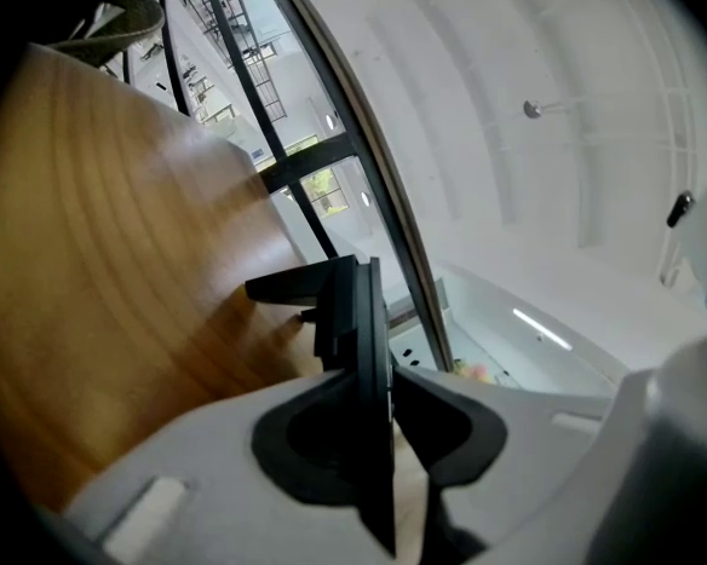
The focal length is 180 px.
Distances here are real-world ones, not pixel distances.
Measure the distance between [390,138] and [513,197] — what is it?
4040 millimetres

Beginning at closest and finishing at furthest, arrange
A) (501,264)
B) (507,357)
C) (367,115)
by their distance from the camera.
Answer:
(367,115) < (501,264) < (507,357)

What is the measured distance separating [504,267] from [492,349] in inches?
83.16

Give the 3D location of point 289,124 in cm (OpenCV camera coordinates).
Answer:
(-224.0, -531.2, 488.6)

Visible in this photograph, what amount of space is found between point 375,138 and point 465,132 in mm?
4132

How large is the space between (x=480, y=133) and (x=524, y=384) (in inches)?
194.94

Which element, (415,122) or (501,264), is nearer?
(501,264)

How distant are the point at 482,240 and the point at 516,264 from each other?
1164 millimetres

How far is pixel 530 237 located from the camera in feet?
8.011

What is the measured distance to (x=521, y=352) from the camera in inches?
108.74

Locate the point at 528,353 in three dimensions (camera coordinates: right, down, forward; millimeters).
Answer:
(3503, 1483, 2641)

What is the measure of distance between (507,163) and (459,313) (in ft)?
11.766

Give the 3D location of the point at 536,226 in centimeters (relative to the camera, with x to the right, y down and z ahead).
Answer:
(334.7, -103.0, 235.5)

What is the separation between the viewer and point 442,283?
434.7 centimetres

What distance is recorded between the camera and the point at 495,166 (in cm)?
253.7

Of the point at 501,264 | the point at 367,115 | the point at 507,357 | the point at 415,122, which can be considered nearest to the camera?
the point at 367,115

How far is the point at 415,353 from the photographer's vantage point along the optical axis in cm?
432.3

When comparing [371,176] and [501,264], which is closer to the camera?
[371,176]

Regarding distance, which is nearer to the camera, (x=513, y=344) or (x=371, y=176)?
(x=371, y=176)

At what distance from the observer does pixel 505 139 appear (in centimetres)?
204.3

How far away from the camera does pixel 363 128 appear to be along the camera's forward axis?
36.9 cm

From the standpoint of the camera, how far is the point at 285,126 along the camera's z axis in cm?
488.8

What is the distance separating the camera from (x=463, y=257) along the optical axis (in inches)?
120.83
